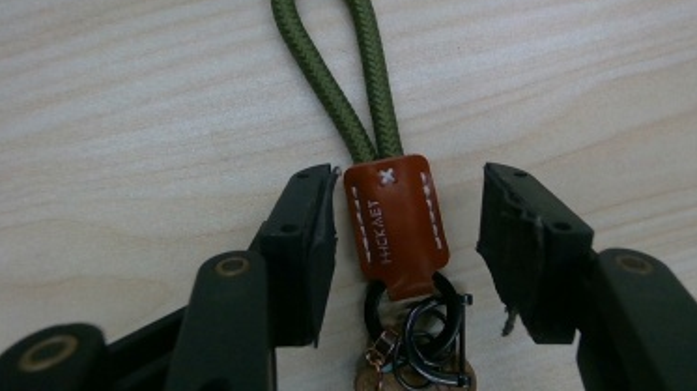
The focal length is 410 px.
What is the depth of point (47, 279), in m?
0.12
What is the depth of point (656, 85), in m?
0.13
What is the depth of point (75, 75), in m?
0.12
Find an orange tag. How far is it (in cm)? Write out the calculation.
Pixel: (393, 199)
Edges: (384, 159), (412, 296)
Apparent span = sqrt((412 - 384)^2 + (296 - 159)^2) = 140 px
Physical span ≈ 3.8 cm
Distance from the camera = focal length * physical span / apparent span = 410 * 3.8 / 140 = 11.1 cm
